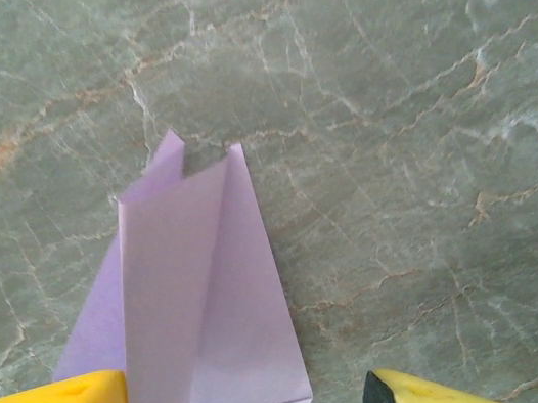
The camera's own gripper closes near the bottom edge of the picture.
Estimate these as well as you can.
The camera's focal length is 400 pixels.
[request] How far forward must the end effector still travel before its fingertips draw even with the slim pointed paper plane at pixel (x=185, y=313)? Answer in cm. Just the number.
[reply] 5.3
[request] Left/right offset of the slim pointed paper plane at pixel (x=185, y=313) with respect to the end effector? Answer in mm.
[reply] left by 20
